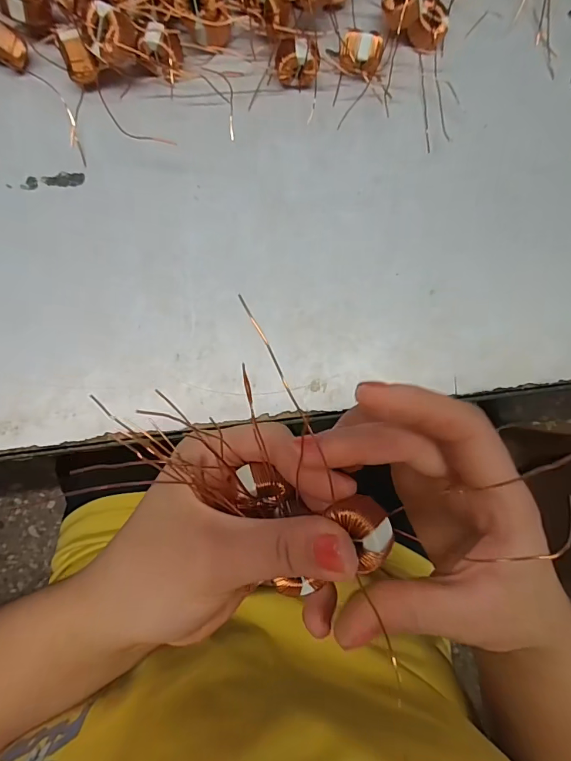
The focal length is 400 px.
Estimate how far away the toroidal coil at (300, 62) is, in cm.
23.8
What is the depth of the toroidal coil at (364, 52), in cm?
24.3
